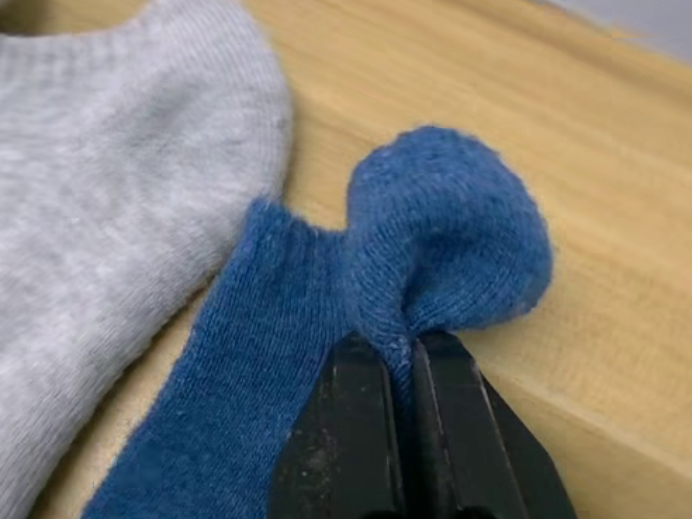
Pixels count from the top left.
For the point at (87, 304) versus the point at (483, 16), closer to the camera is the point at (87, 304).
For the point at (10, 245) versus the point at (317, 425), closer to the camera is the point at (317, 425).
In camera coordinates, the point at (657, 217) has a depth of 134 millimetres.
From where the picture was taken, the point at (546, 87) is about 152 millimetres away.
